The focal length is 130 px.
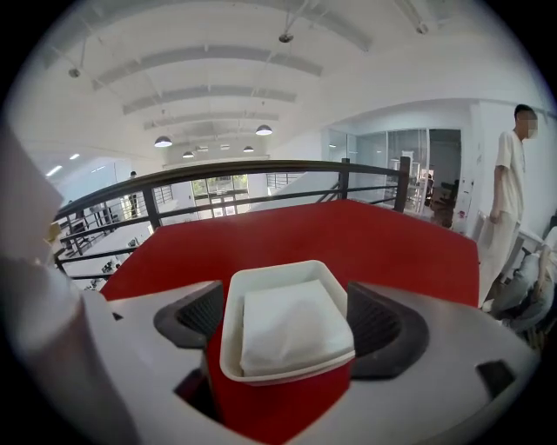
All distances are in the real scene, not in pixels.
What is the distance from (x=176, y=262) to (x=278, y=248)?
29.1cm

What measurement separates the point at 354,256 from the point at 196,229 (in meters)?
0.590

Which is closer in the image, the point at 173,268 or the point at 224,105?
the point at 173,268

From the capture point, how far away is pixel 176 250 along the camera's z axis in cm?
34.7

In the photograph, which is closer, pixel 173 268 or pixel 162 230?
pixel 173 268

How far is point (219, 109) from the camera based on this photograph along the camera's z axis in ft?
12.432

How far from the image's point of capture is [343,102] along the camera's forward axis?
224.2 cm

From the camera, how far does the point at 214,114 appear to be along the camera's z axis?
13.000 feet

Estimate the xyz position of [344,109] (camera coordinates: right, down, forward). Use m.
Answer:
(1.487, -2.464, 2.300)

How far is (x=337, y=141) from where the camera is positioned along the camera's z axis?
3859 mm

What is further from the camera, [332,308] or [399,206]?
[399,206]

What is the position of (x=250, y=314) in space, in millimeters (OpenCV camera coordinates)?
(-31, 104, 119)

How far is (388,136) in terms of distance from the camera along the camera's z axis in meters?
2.842

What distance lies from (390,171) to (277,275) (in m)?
1.924

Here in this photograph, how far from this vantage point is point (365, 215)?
22.01 inches

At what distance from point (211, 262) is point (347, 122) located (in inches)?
152.99

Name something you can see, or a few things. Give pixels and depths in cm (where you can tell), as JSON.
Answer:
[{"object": "packet", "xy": [286, 327]}, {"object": "white container", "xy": [232, 299], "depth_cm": 13.7}]

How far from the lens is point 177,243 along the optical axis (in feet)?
1.273
